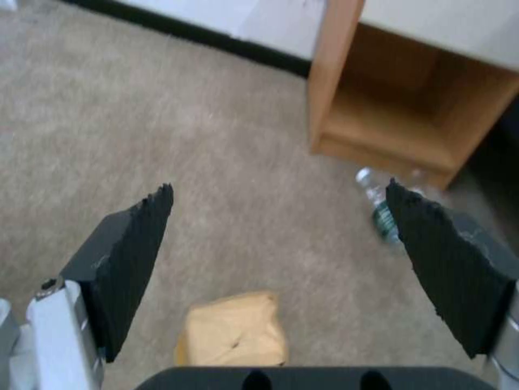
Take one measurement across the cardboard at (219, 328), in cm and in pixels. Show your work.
Real span ≈ 14.4 cm
Edge pixels: (183, 328), (281, 328)
Span in pixels = 281 − 183 = 98 px
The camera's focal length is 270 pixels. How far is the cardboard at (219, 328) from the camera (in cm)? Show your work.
Distance from the camera = focal length × real span ÷ span in pixels = 270 × 14.4 ÷ 98 = 39.7 cm
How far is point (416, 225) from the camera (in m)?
0.102
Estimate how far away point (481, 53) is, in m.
0.537
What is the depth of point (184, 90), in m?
0.772
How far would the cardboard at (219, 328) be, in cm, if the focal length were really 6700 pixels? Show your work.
Distance from the camera = focal length × real span ÷ span in pixels = 6700 × 14.4 ÷ 98 = 984.5 cm
